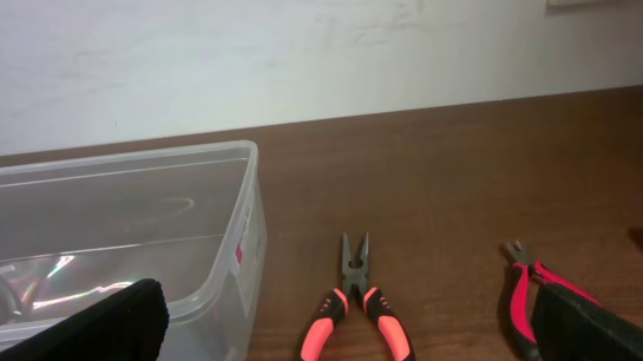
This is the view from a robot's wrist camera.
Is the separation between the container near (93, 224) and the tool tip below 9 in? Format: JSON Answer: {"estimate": false}
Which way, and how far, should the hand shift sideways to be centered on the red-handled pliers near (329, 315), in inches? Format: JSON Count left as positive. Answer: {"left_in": 0.6}
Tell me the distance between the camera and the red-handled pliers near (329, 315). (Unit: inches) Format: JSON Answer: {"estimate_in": 10.9}
